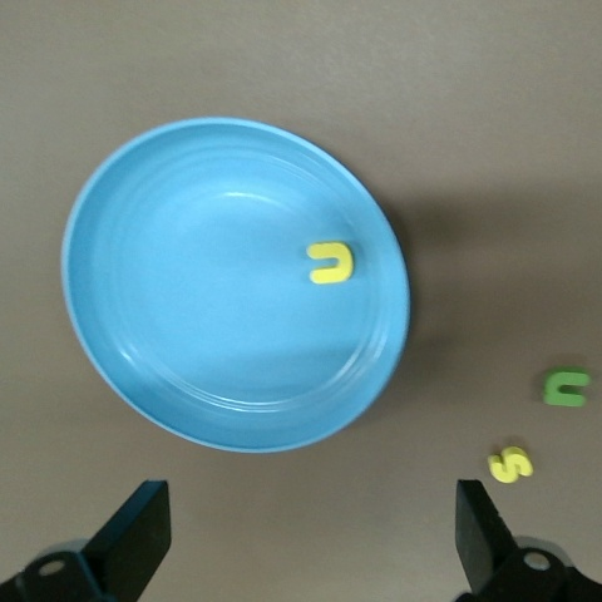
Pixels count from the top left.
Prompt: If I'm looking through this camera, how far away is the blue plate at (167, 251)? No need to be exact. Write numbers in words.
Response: Twenty-nine centimetres.

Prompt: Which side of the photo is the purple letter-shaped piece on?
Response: It is green, on the right.

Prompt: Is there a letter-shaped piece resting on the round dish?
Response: Yes, one letter-shaped piece is resting on it.

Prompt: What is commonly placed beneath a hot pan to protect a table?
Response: A trivet.

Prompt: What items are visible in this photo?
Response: A plate, three letter-shaped pieces and two black gripper fingers.

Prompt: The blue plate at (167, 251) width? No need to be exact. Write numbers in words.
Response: Twenty centimetres.

